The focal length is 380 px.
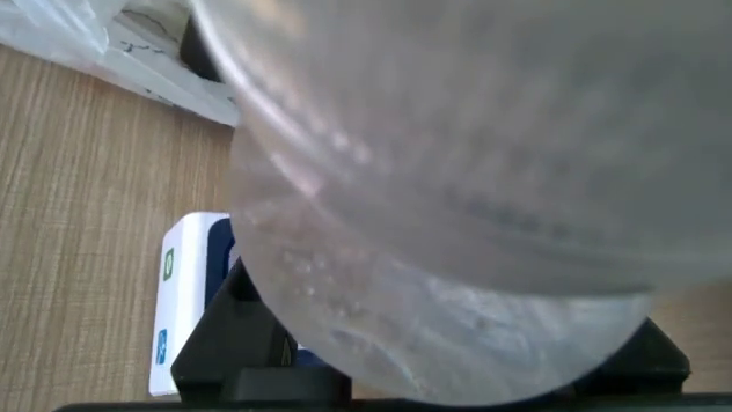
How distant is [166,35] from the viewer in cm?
27.1

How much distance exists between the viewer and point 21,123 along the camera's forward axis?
8.57 inches

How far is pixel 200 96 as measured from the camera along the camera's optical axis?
0.903ft

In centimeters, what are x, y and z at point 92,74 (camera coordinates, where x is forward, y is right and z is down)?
(24.5, -18.0, -8.6)

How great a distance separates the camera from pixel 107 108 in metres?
0.25

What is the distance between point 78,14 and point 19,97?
0.200 ft

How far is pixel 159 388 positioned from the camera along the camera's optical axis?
0.669 ft

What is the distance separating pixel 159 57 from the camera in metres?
0.26

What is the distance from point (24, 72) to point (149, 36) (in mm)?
75

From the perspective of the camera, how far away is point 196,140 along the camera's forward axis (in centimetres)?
28.0

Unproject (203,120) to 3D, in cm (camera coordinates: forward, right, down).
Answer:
(29.0, -12.5, -6.6)

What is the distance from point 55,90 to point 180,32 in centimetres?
9.2

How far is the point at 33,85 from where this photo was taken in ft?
0.75

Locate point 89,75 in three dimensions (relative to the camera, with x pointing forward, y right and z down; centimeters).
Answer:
(24.9, -18.4, -8.7)

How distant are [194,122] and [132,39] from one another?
0.211 feet

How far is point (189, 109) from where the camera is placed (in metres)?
0.28
